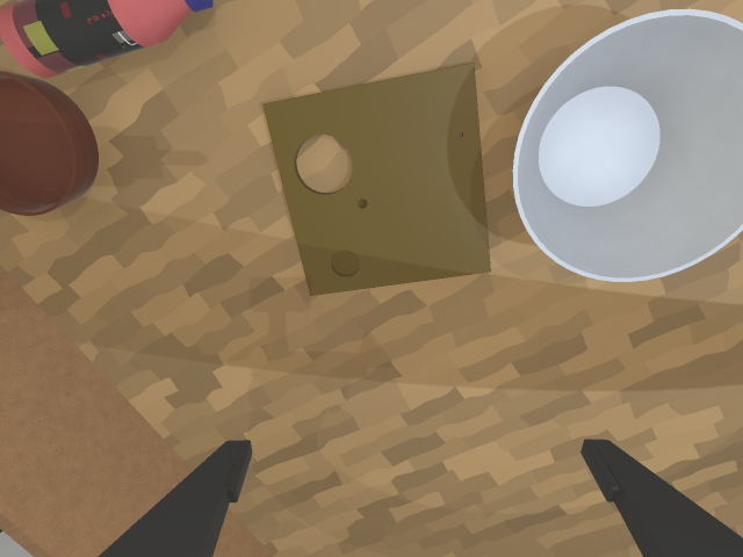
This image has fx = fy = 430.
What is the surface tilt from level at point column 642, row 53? around 65°
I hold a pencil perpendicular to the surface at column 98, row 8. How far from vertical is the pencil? around 3°
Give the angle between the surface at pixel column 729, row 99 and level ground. around 66°
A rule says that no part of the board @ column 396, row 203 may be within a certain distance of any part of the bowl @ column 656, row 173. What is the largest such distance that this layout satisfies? around 0.04m
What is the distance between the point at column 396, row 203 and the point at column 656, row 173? around 0.23m
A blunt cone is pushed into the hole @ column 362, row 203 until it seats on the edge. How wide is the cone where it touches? around 0.01m
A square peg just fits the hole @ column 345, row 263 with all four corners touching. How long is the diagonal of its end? around 0.03m
